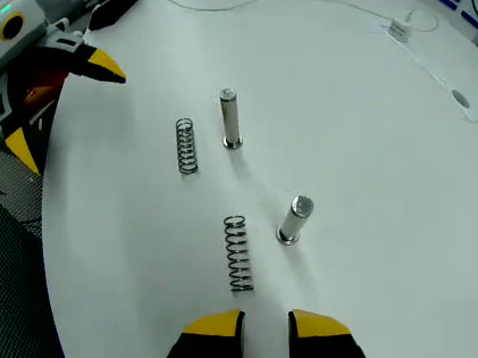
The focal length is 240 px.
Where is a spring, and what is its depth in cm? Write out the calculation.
Pixel: (236, 242)
Edge pixels: (232, 216), (242, 290)
Apparent size = sqrt((242 - 232)^2 + (290 - 216)^2) = 75 px
Actual size: about 5.6 cm
Distance from the camera = focal length * actual size / apparent size = 240 * 5.6 / 75 = 17.9 cm
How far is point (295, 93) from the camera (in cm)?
23.8
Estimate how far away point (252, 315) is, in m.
0.153
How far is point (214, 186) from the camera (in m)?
0.190
